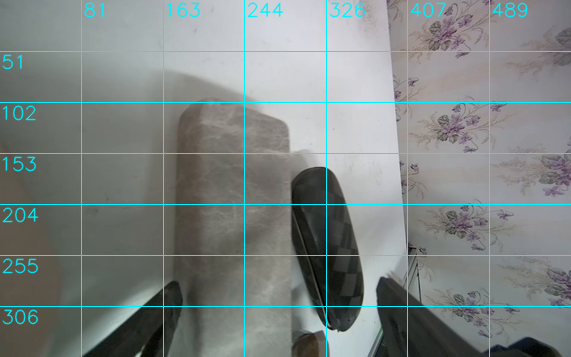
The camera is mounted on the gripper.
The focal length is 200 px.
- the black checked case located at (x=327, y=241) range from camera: 6.7 inches
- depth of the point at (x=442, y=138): 20.5 inches
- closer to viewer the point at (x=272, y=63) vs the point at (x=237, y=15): The point at (x=237, y=15)
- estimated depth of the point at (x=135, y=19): 4.1 inches
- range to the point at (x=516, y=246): 18.4 inches
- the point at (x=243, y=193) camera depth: 4.3 inches
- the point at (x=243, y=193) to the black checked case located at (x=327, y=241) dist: 3.8 inches
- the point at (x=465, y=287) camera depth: 21.3 inches
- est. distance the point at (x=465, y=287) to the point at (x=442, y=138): 15.1 inches
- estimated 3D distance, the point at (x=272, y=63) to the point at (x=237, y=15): 1.6 inches
